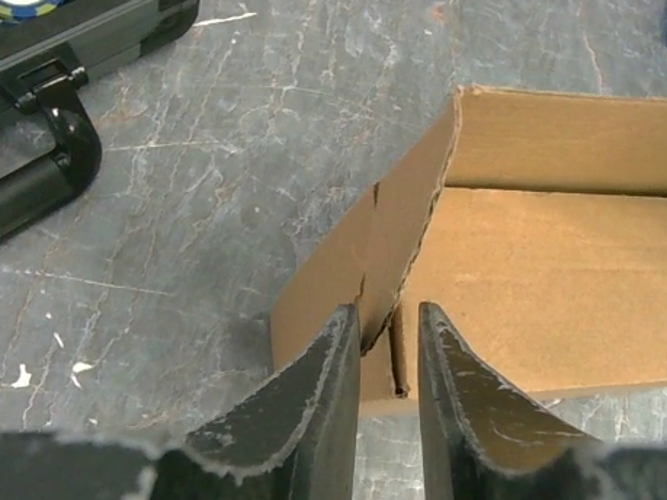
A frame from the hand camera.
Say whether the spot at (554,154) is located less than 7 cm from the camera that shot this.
No.

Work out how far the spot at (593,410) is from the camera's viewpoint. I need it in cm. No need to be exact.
About 38 cm.

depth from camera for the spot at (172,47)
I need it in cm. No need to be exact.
About 39 cm.

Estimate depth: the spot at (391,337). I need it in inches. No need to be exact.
About 6 in.

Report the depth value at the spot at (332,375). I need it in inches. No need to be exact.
About 4 in.

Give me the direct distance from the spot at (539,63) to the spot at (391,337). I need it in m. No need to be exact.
About 0.37 m.

